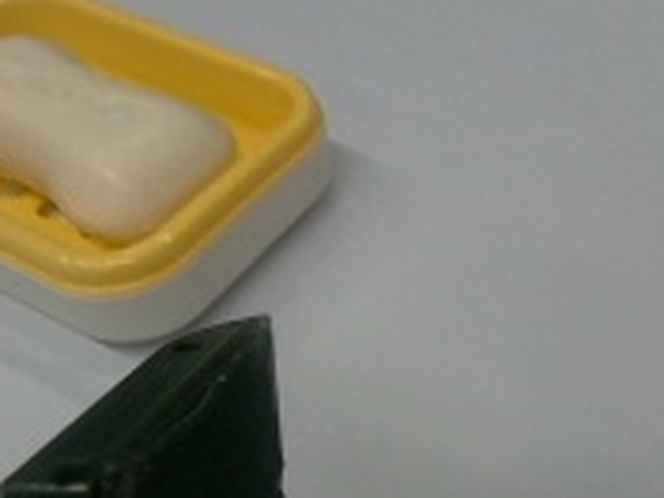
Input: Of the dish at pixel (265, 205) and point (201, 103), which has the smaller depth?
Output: dish at pixel (265, 205)
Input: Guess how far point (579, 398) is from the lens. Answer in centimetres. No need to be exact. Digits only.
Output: 21
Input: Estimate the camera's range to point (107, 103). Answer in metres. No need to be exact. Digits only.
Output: 0.25
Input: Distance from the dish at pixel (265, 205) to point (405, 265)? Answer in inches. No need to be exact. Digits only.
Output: 2
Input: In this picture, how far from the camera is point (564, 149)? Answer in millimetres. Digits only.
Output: 285
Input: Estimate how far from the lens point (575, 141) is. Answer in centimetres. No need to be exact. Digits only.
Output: 29
